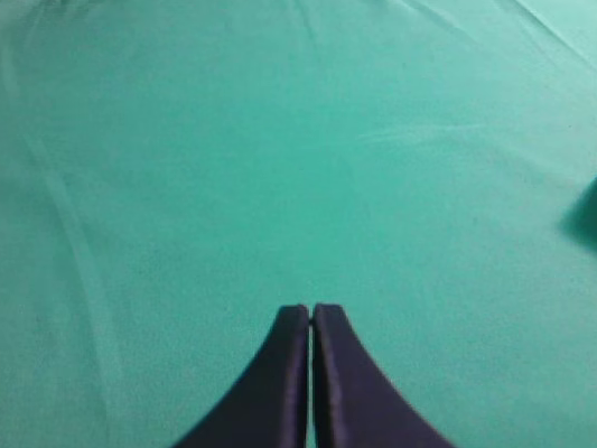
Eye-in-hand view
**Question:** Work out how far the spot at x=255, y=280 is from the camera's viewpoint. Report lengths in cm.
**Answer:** roughly 29.8 cm

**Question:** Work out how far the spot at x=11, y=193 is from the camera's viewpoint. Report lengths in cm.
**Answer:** roughly 35.9 cm

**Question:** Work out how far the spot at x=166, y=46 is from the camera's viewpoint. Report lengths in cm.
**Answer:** roughly 49.1 cm

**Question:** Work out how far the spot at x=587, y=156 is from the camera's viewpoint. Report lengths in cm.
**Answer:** roughly 36.0 cm

